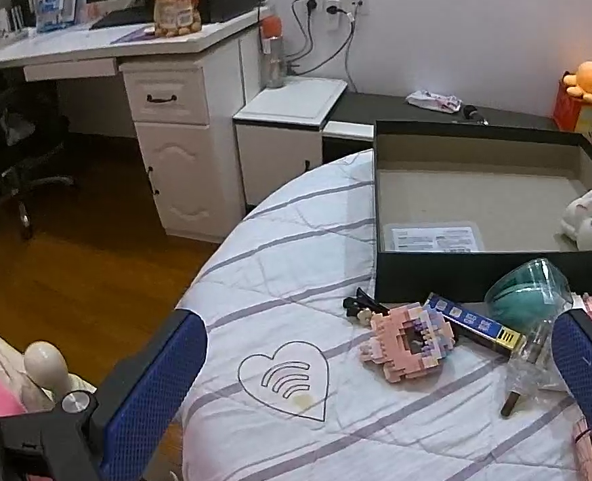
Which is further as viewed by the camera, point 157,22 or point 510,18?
point 510,18

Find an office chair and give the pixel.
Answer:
(7,153)

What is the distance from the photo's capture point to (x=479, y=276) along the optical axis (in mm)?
303

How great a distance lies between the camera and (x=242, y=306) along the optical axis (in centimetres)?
33.8

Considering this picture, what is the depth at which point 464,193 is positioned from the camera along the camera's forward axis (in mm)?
441

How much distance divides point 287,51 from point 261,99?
0.266m

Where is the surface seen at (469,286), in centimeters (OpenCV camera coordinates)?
(13.7, 3.9, 31.2)

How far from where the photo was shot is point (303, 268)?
0.369 metres

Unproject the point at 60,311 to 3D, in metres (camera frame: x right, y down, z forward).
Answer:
(-0.830, 0.265, 1.280)

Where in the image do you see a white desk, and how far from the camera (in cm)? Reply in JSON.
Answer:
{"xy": [115, 51], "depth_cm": 111.1}

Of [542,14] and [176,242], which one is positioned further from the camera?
[176,242]

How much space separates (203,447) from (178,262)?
1248mm

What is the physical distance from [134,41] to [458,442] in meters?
1.279

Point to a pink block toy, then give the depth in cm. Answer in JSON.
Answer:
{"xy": [410, 343], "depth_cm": 27.5}

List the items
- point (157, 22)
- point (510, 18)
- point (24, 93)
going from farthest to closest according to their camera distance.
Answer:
point (24, 93) > point (510, 18) > point (157, 22)

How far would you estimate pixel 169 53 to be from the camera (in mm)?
1074

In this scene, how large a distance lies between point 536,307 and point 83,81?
231.3 cm

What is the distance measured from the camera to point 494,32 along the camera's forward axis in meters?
1.202

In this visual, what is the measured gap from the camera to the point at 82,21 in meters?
1.651

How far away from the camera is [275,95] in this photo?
1418 millimetres
